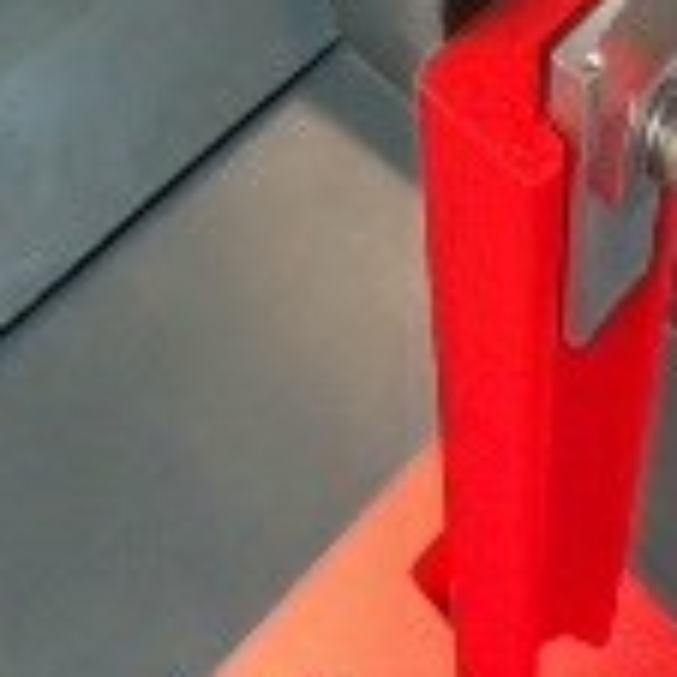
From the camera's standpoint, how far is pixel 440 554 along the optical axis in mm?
380

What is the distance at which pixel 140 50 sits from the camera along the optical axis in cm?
54.8

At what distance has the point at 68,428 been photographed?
0.490 m

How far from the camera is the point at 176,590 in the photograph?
0.437 m

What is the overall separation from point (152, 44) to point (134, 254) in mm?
90

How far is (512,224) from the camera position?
0.122 m

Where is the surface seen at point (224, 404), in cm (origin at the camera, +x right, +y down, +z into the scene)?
(-5.5, 2.5, 48.3)

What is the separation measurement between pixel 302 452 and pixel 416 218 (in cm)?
12.5

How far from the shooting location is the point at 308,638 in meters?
0.361

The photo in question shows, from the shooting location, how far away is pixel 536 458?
0.501ft

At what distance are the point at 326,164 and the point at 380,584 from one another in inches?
9.37

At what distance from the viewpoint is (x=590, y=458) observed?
176mm

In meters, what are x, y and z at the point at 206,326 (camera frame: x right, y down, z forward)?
(-0.067, -0.004, 0.508)

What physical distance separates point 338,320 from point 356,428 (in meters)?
0.052

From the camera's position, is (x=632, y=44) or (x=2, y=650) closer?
(x=632, y=44)

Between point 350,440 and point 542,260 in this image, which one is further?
point 350,440

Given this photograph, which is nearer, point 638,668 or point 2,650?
point 638,668

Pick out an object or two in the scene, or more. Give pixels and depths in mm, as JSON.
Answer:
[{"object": "bar", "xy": [518, 380], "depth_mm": 141}]
